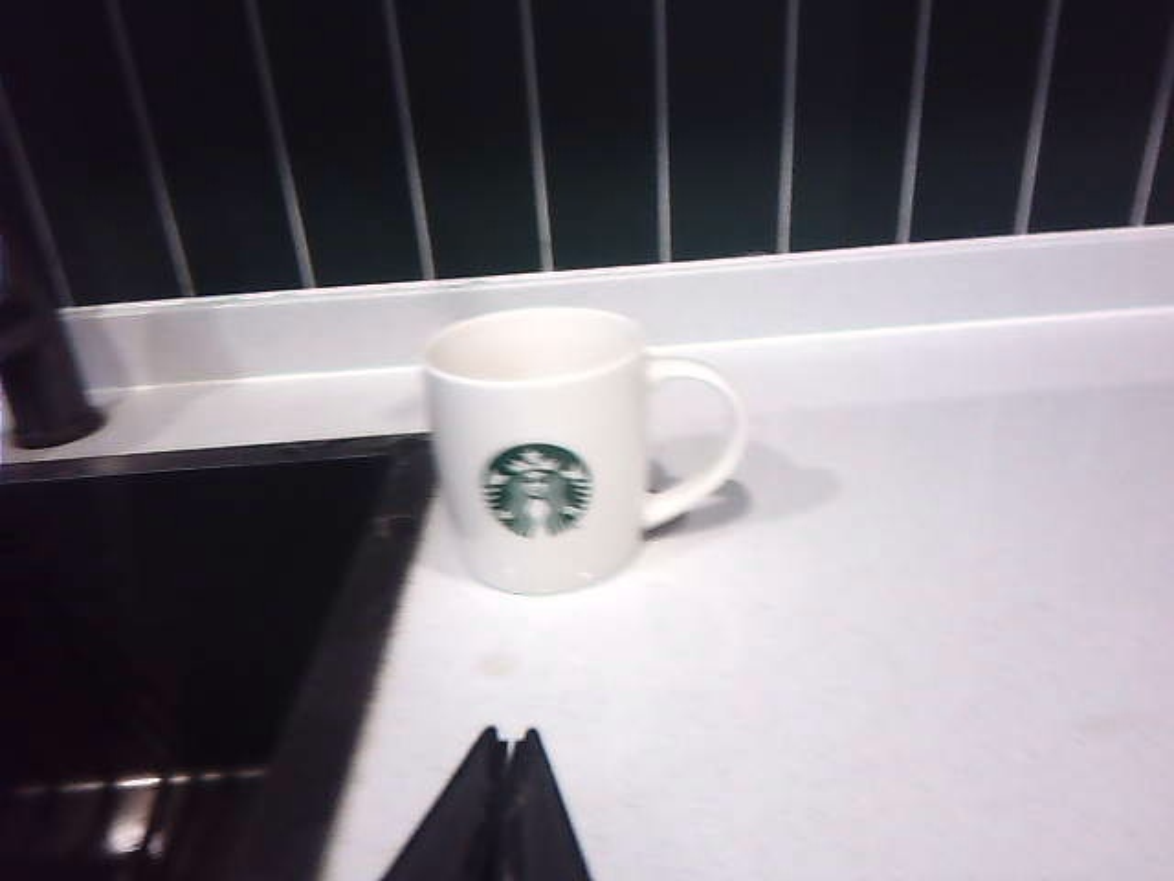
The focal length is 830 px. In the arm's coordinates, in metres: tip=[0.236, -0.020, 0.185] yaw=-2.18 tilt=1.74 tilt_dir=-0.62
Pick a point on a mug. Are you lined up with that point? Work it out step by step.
Mug: at (540, 448)
Where the gripper would land if lowered straight down: below the image
Error right in the image ≈ -0.018 m
Error up in the image ≈ 0.194 m
Image right, in the arm's axes = (cos(yaw), sin(yaw)) = (cos(-2.18), sin(-2.18)) = (-0.572, -0.820)
Image up, in the arm's axes = (-sin(yaw), cos(yaw)) = (0.820, -0.572)
Move = error right * image right + error up * image up = -0.018 * (-0.572, -0.820) + 0.194 * (0.820, -0.572) = (0.169, -0.096) m
Goal = tip + move = (0.236, -0.020) + (0.169, -0.096) = (0.405, -0.116) m
Distance to move = sqrt(0.169^2 + (-0.096)^2) = 0.194 m
Lined up (within 0.02 m)? 0.194 >= 0.02, so no
